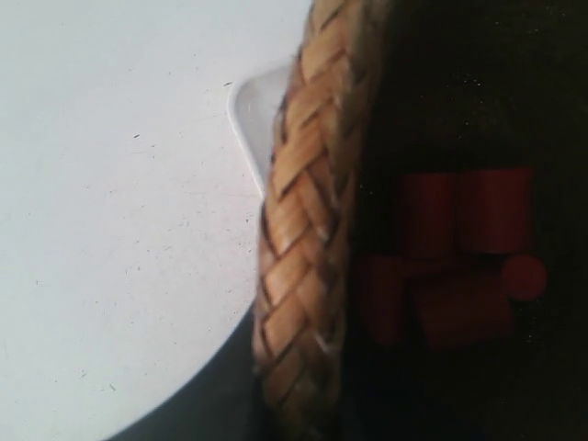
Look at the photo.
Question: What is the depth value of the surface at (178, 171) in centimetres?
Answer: ~35.1 centimetres.

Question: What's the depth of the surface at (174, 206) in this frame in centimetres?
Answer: ~34.6 centimetres.

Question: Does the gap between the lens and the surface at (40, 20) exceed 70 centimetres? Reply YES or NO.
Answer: NO.

